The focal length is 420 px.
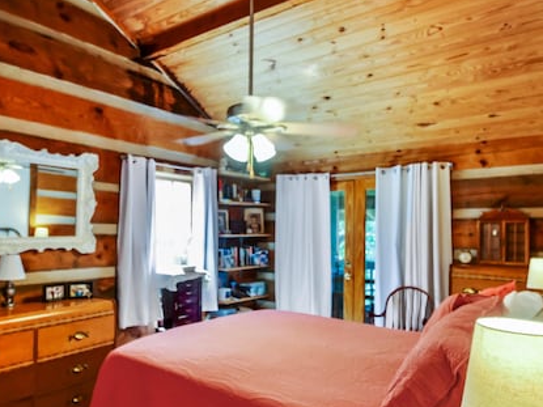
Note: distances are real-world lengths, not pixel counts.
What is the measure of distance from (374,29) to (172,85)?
2217 millimetres

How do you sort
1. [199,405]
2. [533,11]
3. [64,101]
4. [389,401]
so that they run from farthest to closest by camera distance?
[64,101] → [533,11] → [199,405] → [389,401]

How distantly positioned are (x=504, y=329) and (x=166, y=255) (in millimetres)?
3788

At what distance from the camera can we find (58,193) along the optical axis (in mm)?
3439

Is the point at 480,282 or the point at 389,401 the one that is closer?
the point at 389,401

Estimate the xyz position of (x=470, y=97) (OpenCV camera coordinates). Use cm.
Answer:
(168, -89, 363)

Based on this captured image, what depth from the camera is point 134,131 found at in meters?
4.04

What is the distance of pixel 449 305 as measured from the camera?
7.41ft

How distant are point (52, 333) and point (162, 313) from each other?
50.4 inches

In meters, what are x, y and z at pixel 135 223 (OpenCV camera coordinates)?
(-1.28, 0.19, 3.88)

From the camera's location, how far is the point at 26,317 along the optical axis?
2.78m

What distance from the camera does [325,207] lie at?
4958 millimetres

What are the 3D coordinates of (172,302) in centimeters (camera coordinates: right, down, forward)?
(-100, 100, 414)

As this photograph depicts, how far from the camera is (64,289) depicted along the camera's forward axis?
11.1 ft

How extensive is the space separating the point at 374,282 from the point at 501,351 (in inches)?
148

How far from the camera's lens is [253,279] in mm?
5488

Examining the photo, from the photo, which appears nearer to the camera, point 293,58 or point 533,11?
point 533,11

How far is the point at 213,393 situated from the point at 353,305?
3.24 m

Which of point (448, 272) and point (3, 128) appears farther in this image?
point (448, 272)

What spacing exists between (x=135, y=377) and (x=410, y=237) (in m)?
3.04

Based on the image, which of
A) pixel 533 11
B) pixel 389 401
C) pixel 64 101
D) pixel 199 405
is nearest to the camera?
pixel 389 401

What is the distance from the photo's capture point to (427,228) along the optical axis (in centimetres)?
413

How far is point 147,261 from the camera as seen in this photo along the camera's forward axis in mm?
3954
